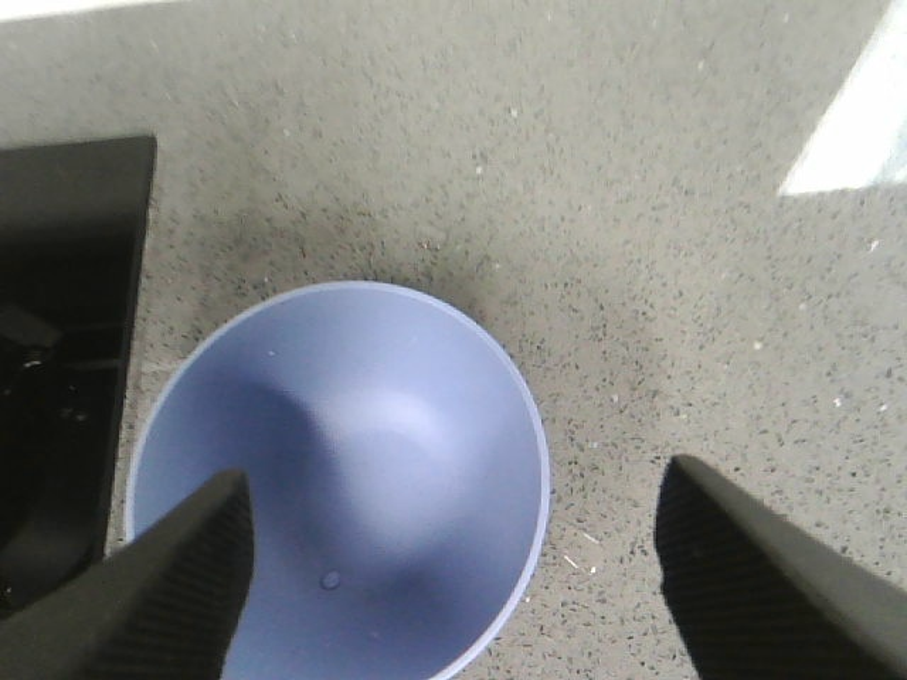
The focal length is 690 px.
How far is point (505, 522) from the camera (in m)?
0.261
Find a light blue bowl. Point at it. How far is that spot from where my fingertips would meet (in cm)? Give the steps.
Where the fingertips would meet: at (463, 513), depth ≈ 11.7 cm
Light blue bowl: at (376, 417), depth ≈ 31.2 cm
Ahead = object depth - fingertip depth = 31.2 - 11.7 = 19.5 cm
Right of the fingertips ≈ -3.8 cm
Down from the fingertips ≈ 1.0 cm
Straight-line distance = √(ahead² + right² + down²) = √(19.5² + (-3.8)² + 1.0²) = 19.9 cm
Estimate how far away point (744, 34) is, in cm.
39.7
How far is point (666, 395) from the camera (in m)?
0.319
